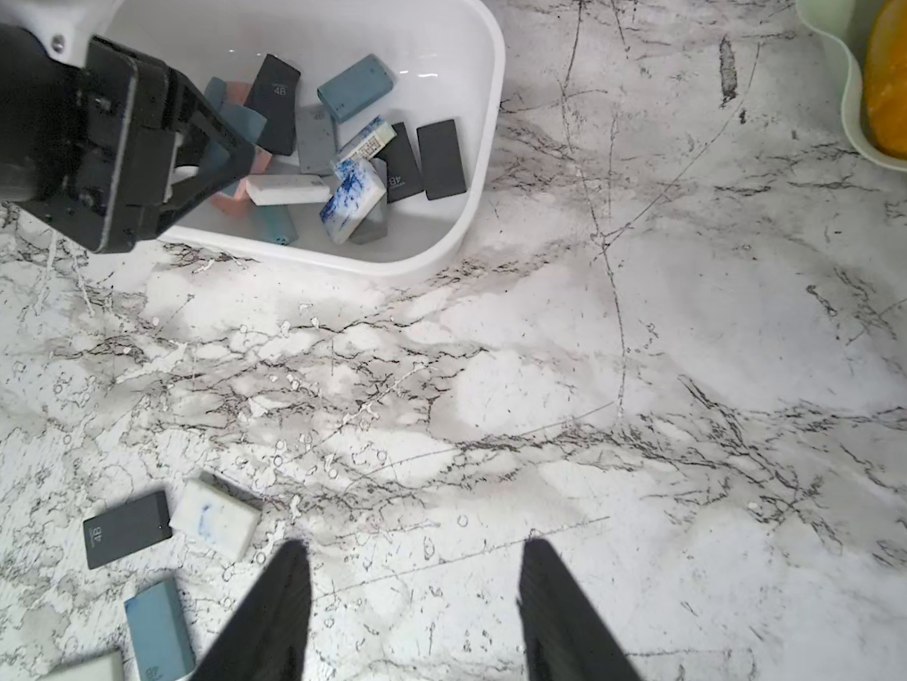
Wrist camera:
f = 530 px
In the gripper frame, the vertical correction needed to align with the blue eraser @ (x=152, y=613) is 18.7 centimetres down.
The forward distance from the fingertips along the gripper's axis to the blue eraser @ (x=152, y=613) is 11.3 centimetres.
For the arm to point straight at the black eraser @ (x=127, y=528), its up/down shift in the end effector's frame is 16.1 centimetres down.
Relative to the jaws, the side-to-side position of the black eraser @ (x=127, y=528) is 16.5 centimetres to the left.
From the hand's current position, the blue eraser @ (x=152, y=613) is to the left.
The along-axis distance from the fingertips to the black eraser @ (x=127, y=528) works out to 14.2 centimetres.
